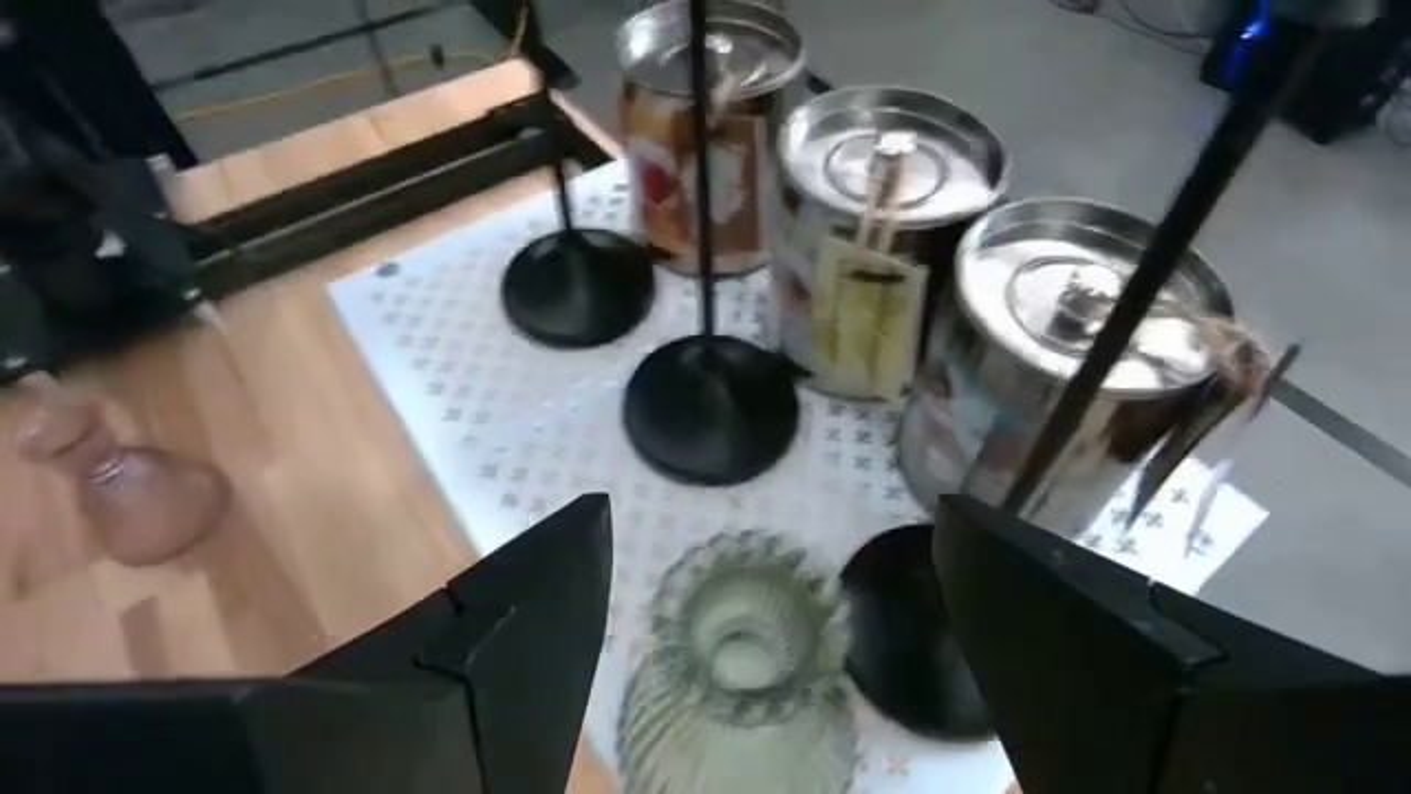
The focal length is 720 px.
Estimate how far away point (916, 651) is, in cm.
20.7
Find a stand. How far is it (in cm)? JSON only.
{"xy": [580, 276], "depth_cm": 30.0}
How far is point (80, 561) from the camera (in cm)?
40.8
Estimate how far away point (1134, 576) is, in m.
0.08
